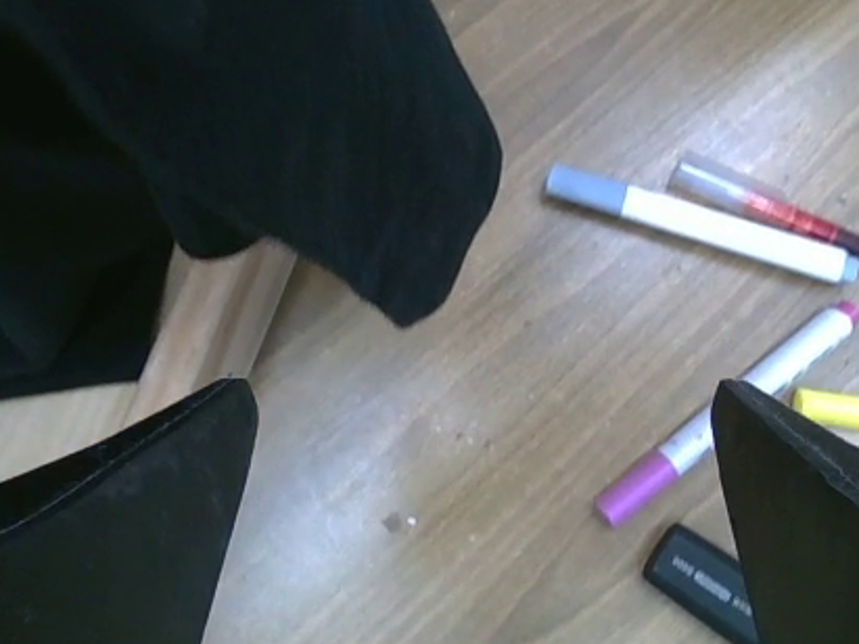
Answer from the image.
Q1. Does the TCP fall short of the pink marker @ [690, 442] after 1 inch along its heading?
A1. yes

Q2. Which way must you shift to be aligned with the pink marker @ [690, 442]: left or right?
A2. right

